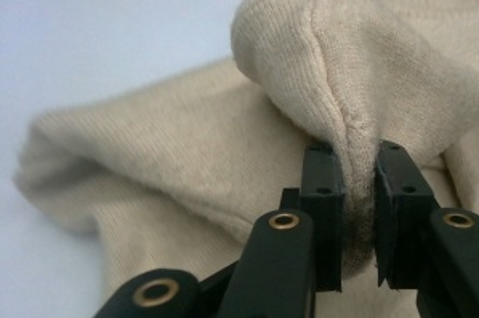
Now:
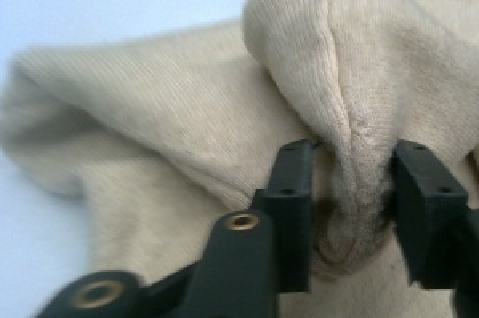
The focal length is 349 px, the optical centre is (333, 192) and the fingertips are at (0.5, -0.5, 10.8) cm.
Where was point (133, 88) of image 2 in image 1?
[133, 135]
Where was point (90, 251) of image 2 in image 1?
[102, 282]
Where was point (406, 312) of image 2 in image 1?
out of view
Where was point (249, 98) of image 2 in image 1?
[239, 131]
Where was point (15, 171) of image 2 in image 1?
[37, 214]
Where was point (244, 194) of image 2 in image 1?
[241, 218]
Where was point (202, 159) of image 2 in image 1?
[200, 191]
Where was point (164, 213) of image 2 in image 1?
[167, 244]
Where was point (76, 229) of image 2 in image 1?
[90, 262]
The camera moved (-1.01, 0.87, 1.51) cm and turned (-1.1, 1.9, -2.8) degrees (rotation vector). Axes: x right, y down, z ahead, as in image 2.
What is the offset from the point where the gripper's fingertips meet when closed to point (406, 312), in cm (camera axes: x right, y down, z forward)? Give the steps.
Same point in image 1: out of view, so can't triangulate
Depth by eye ~ 11.5 cm
Right of the camera = (x - centre x) * depth / focal length = (406 - 333) * 11.5 / 349 = 2.4 cm
Down from the camera = (y - centre y) * depth / focal length = (312 - 192) * 11.5 / 349 = 4.0 cm
From the fingertips = (right, down, depth) - fingertips = (2.4, 4.0, 11.5) - (0.5, -0.5, 10.8) = (1.9, 4.5, 0.7) cm
Would the fingertips close on that exact spot? no
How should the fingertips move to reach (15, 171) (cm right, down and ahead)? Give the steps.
Same point in image 1: (37, 214)
Lens distortion: small
Without the rotation = (37, 214) rotated by (1.1, -1.9, 2.8) degrees = (16, 193)
Parallax in y = 193 - 171 = 22 px
Pixels from centre = 193 - 192 = 1 px
Depth = (focal length * move down - pixels from centre * move ahead) / parallax = (349 * 0.87 - 1 * 1.51) / 22 = (303.63 - 1.51) / 22 = 302.12 / 22 = 13.7 cm
Right of the camera = (x - centre x) * depth / focal length = (15 - 333) * 13.7 / 349 = -12.5 cm
Down from the camera = (y - centre y) * depth / focal length = (171 - 192) * 13.7 / 349 = -0.8 cm
From the fingertips = (right, down, depth) - fingertips = (-12.5, -0.8, 13.7) - (0.5, -0.5, 10.8) = (-13.0, -0.3, 2.9) cm
Would the fingertips close on that exact spot? no
